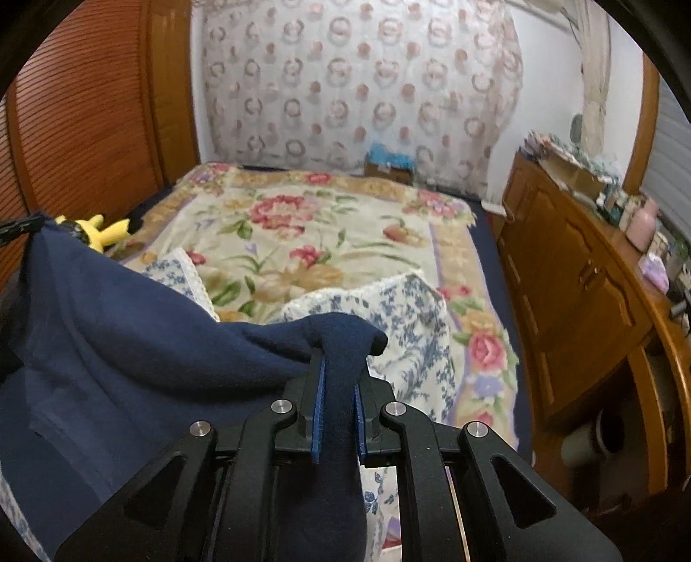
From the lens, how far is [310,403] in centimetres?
7.9

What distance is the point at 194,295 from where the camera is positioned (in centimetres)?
59.3

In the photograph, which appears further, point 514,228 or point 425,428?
point 514,228

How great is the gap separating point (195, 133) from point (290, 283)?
6.401 ft

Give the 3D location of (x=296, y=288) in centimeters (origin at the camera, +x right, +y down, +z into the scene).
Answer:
(-10.2, 0.2, 64.7)

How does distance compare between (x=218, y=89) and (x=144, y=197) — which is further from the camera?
(x=218, y=89)

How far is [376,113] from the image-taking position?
57.72 inches

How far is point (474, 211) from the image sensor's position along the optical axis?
3.498ft

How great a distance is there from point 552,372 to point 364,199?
111.2cm

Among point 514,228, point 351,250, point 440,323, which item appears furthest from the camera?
point 514,228

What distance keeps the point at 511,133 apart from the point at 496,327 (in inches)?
60.30

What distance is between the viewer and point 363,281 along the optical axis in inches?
27.02

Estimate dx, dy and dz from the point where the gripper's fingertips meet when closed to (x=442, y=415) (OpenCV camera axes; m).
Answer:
(0.173, 0.178, 0.257)

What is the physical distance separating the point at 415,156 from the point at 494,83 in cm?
79.0

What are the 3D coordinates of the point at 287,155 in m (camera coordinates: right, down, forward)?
(-0.377, -0.974, 1.787)

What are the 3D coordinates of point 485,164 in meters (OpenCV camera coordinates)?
(0.994, -0.832, 1.465)

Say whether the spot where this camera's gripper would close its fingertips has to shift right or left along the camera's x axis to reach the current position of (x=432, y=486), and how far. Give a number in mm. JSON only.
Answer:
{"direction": "right", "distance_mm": 21}

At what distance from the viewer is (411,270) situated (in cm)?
73.0

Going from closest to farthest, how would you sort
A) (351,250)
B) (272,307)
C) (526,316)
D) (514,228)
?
1. (272,307)
2. (351,250)
3. (526,316)
4. (514,228)

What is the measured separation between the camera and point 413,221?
37.37 inches

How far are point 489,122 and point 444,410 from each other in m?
1.722

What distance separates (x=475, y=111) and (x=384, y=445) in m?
1.860

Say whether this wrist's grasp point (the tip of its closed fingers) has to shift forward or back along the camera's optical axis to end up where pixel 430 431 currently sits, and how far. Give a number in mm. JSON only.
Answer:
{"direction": "back", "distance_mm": 63}

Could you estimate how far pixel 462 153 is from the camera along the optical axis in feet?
4.797

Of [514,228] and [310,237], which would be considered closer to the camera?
[310,237]

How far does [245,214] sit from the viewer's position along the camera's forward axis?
93.3 centimetres

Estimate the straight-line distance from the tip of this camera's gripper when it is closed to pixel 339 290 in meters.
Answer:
0.505
